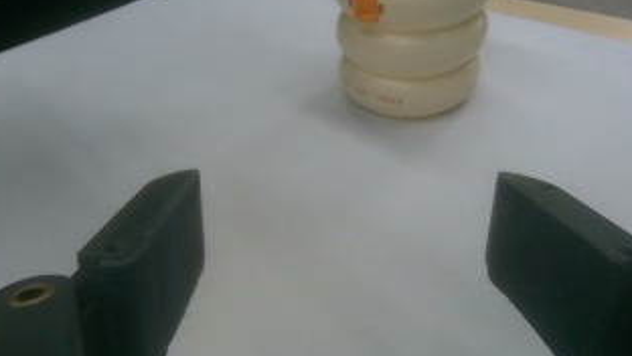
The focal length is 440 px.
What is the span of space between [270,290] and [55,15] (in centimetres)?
56.5

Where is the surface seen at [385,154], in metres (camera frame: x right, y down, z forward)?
(0.045, -0.015, 0.289)

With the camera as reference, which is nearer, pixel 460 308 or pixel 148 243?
pixel 148 243

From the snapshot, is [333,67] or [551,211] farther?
[333,67]

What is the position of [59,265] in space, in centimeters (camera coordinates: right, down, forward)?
(-14.2, 4.9, 24.1)

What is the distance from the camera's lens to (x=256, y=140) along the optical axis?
31.0 centimetres

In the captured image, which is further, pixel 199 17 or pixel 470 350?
pixel 199 17

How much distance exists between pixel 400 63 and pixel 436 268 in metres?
0.131

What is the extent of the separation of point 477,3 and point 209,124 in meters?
0.200

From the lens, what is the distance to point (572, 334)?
7.6 cm

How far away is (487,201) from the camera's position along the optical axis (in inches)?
9.94

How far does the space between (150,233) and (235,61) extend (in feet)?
1.153

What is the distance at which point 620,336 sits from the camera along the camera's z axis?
70mm

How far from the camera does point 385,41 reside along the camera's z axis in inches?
10.79

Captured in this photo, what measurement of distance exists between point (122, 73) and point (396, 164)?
10.71 inches

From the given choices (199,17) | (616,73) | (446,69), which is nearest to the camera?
(446,69)

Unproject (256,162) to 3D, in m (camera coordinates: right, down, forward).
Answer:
(-0.040, -0.010, 0.293)

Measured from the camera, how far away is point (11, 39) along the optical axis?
0.554m

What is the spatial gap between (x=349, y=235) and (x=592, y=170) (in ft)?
0.497

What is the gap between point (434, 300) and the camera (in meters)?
0.209

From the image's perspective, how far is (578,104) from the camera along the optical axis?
0.312 m

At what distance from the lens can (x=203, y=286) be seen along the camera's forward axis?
0.225 metres

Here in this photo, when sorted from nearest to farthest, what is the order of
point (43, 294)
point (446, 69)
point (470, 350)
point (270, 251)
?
point (43, 294)
point (470, 350)
point (270, 251)
point (446, 69)
